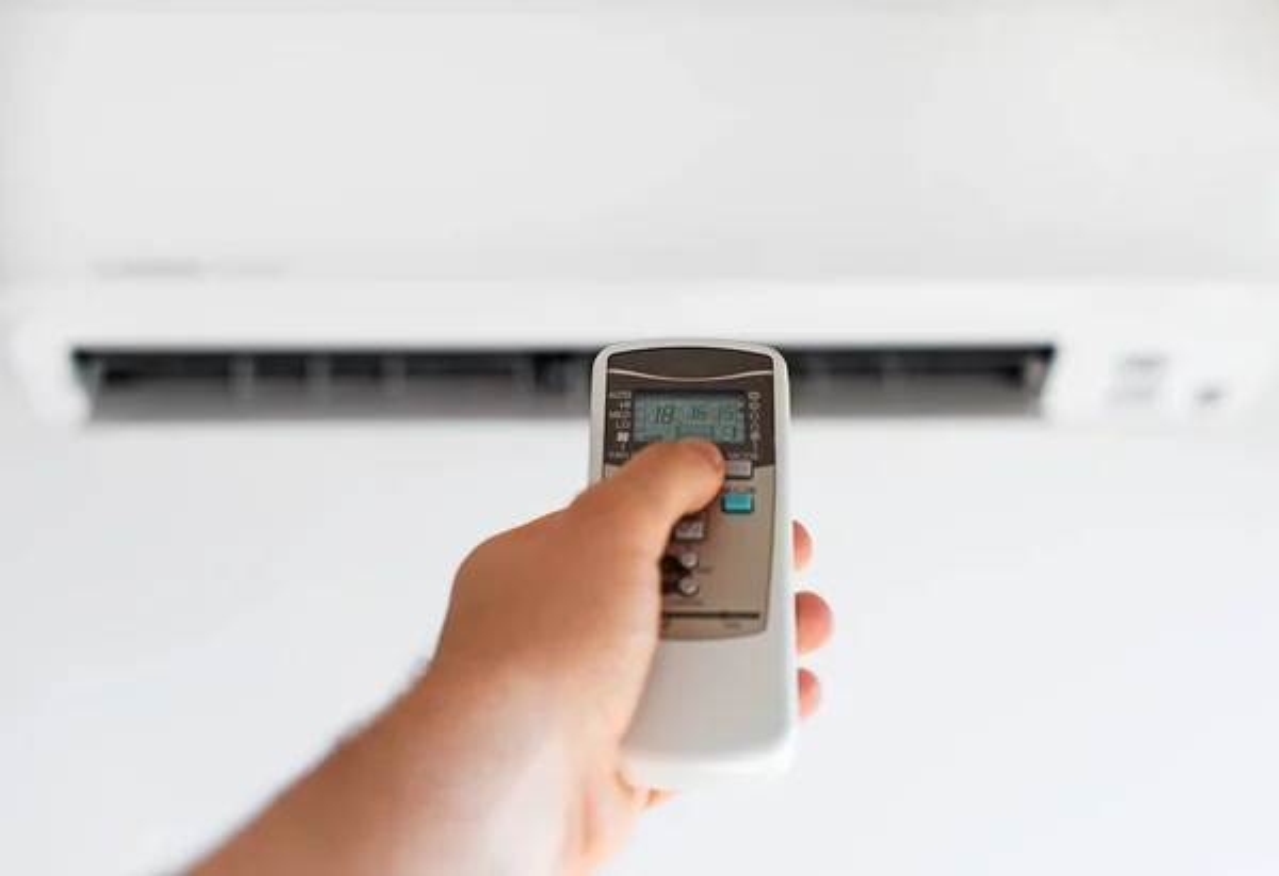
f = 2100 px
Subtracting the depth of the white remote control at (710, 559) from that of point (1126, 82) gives 4.1 inches.
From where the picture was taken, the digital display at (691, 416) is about 27.1 inches away.
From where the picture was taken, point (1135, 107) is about 30.2 inches away.
